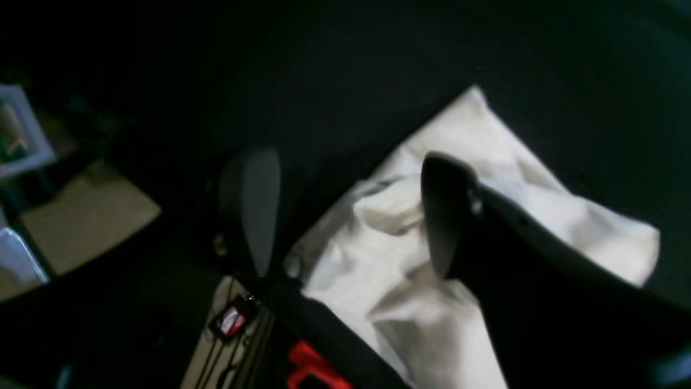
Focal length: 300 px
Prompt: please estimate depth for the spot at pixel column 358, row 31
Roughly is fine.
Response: 23 cm

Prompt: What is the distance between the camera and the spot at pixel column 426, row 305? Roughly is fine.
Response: 24 cm

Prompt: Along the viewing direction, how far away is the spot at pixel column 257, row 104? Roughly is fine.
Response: 23 cm

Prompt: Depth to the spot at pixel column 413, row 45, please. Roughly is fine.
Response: 24 cm

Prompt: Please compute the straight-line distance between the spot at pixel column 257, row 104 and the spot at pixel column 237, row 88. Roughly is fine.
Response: 2 cm

